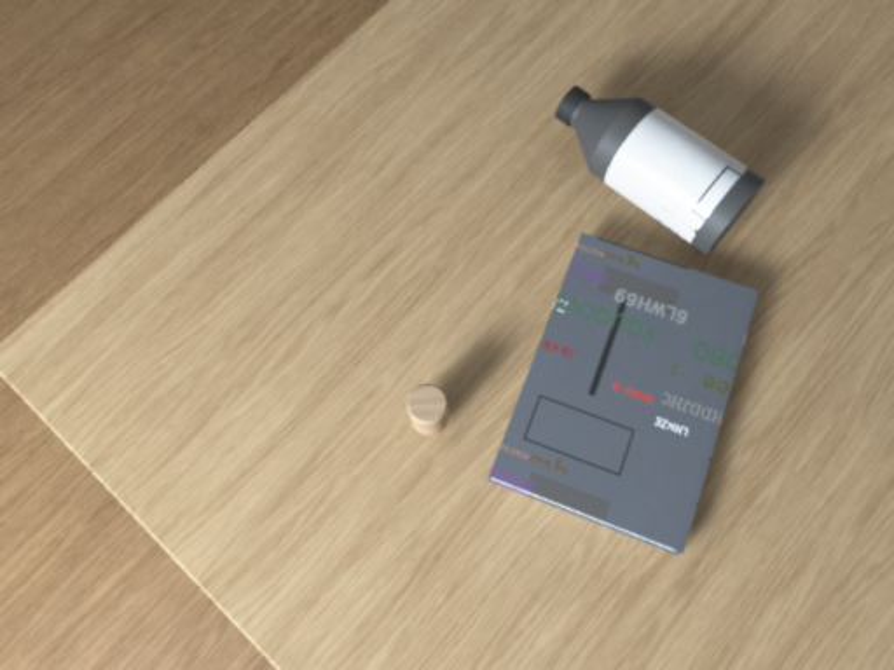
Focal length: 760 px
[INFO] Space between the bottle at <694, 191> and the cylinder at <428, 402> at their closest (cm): 22
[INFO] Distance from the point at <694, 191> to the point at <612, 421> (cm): 18
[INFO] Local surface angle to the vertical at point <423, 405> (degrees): 90
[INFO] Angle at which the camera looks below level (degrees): 70
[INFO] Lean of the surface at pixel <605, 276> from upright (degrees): 90
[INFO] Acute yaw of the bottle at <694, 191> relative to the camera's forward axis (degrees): 44
